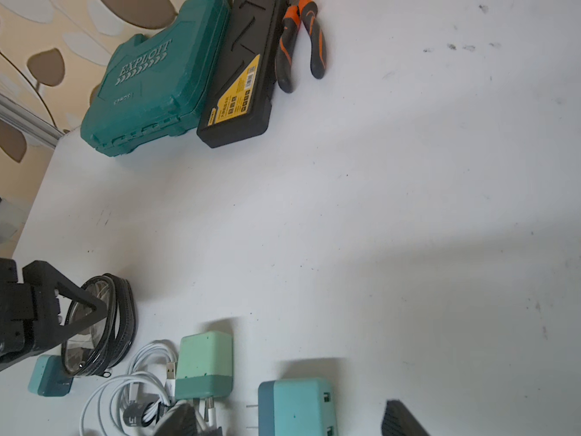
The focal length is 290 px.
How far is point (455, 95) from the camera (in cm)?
23.1
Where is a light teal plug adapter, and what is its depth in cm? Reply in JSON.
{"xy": [297, 418], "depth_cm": 17.8}
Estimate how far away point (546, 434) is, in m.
0.14
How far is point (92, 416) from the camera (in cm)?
31.2
